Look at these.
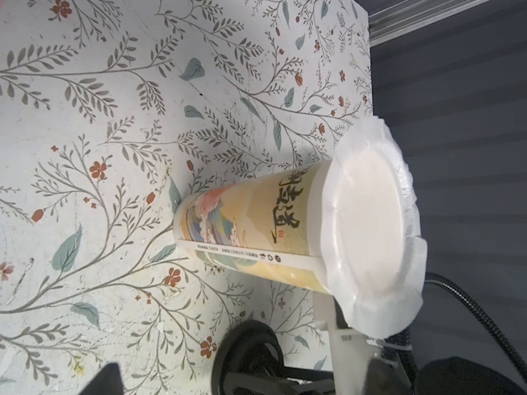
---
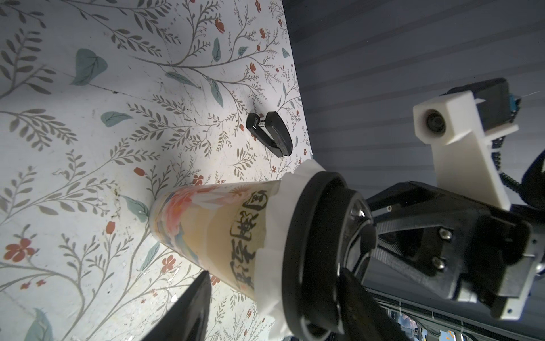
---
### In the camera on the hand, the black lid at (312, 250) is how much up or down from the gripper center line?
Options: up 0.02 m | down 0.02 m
up 0.02 m

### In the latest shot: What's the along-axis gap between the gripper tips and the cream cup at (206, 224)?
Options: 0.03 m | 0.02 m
0.03 m

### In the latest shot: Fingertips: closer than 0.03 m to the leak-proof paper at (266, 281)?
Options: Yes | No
Yes

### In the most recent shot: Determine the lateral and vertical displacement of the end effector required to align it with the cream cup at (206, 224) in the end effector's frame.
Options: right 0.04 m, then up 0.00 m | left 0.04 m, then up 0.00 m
left 0.04 m, then up 0.00 m

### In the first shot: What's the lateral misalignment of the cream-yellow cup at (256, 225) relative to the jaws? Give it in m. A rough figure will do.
Right 0.01 m

